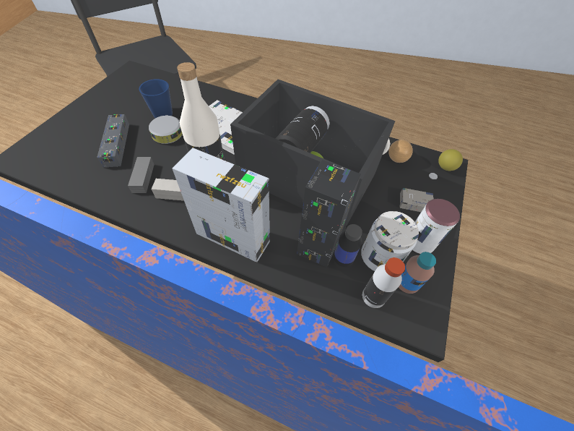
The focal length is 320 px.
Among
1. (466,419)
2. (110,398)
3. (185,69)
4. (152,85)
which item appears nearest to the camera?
(466,419)

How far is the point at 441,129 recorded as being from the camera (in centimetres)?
220.6

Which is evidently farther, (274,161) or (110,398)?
(110,398)

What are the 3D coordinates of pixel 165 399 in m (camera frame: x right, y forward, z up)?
(-0.468, 1.214, -0.707)

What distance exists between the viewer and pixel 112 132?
0.834 meters

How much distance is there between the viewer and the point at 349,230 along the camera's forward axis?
0.599 metres

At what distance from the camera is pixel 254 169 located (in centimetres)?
74.3

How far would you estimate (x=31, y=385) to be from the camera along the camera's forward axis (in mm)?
1223

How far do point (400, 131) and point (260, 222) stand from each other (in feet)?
6.227

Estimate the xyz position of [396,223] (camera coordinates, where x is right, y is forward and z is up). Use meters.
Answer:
(0.210, 0.603, -0.016)

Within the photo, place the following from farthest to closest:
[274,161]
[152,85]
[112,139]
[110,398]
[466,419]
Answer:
[110,398], [152,85], [112,139], [274,161], [466,419]

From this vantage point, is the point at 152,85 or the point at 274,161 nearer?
the point at 274,161

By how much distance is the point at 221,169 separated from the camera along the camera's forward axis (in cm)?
53.7

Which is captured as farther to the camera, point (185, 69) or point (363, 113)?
point (363, 113)

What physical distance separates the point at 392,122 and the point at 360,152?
119 mm

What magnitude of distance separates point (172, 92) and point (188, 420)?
1.168 m

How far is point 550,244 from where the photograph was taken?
5.545 ft

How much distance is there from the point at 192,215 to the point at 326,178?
0.960 ft

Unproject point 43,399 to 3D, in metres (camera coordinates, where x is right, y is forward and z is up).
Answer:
(-0.927, 1.199, -0.699)

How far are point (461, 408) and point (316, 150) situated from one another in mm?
737

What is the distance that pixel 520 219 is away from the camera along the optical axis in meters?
1.778

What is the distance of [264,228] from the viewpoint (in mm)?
623

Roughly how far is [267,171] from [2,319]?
1.456 m
